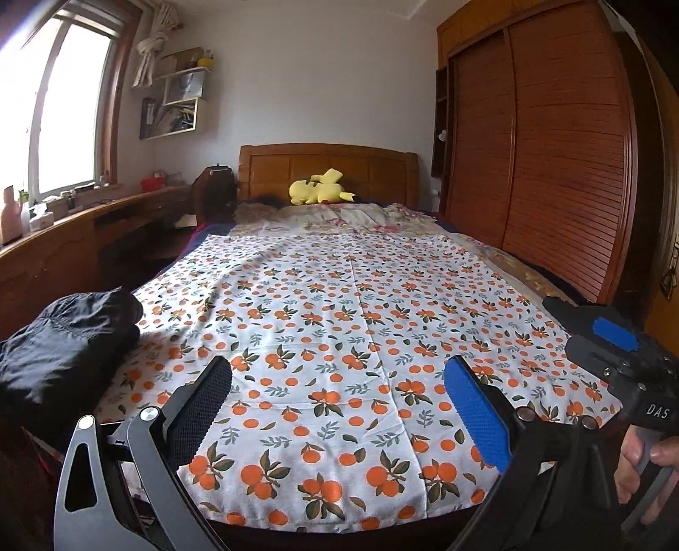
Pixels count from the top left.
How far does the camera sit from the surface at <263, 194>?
The camera is separated from the surface at <263, 194> by 190.6 centimeters.

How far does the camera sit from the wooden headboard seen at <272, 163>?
The camera is separated from the wooden headboard seen at <272, 163> by 188.9 centimeters.

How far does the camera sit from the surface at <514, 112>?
The camera is separated from the surface at <514, 112> by 88.4 centimeters.

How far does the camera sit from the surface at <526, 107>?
The camera is separated from the surface at <526, 107> by 79.5 centimeters.

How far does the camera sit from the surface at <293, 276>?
The camera is separated from the surface at <293, 276> by 80.2 centimeters.

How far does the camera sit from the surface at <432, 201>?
The camera is separated from the surface at <432, 201> by 220.3 centimeters.

